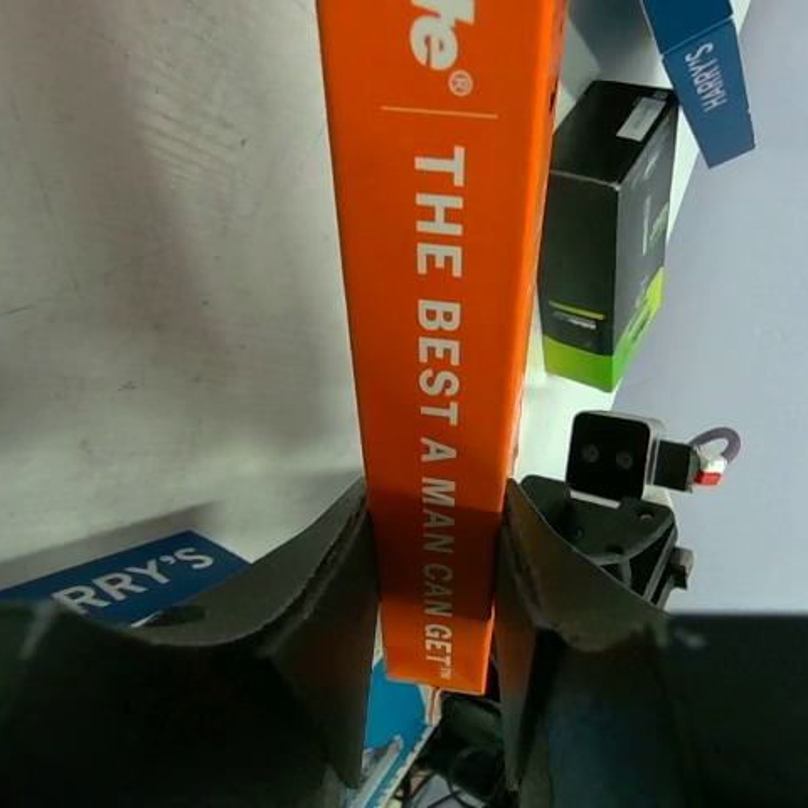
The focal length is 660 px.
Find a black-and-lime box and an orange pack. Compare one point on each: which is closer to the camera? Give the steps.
Black-and-lime box: pixel (611, 160), depth ≈ 35.8 cm
Orange pack: pixel (440, 85), depth ≈ 7.2 cm
Compare the depths: 7.2 < 35.8
Closer: orange pack
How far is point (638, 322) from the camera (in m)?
0.493
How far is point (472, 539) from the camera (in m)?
0.121
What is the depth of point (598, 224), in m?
0.372
